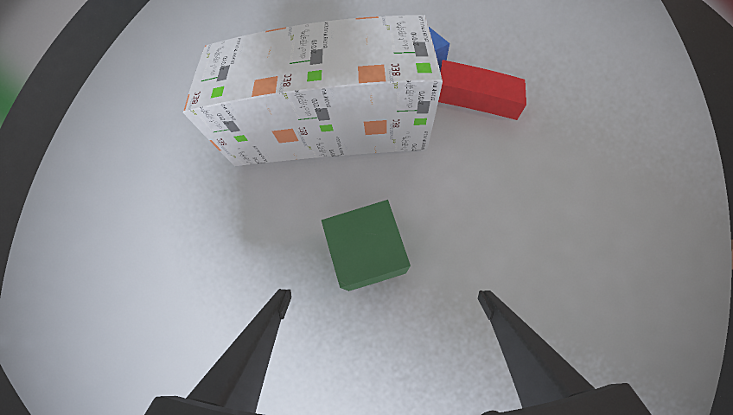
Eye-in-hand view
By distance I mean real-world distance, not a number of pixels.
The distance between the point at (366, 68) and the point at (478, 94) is 11.3cm.
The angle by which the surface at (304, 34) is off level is 0 degrees.
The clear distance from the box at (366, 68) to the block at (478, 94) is 1.4cm.
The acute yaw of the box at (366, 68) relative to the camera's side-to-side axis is 3 degrees.
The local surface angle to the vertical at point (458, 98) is 0 degrees.
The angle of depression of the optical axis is 72 degrees.
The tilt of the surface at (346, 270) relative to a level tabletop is 0 degrees.
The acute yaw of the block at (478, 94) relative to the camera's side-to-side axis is 13 degrees.
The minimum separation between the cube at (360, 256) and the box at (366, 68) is 5.4cm.
